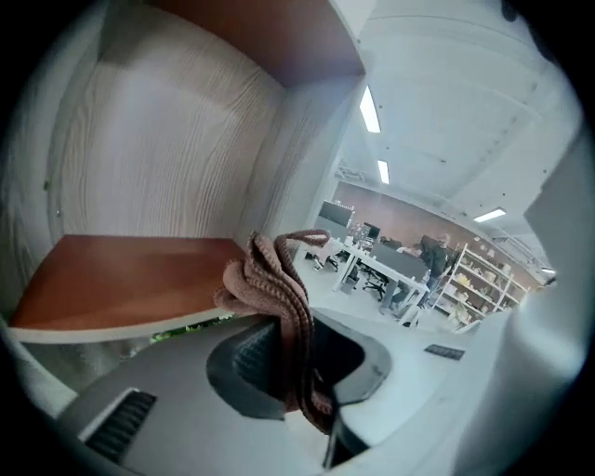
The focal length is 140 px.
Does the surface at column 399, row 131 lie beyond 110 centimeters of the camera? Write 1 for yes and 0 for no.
1
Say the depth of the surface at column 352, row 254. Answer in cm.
roughly 211 centimeters
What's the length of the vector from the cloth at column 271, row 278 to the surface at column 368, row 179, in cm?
roughly 472 centimeters
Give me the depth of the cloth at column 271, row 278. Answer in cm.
roughly 9 centimeters
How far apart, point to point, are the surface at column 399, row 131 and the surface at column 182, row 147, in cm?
roughly 292 centimeters
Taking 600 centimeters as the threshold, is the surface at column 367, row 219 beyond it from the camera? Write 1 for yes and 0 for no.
0
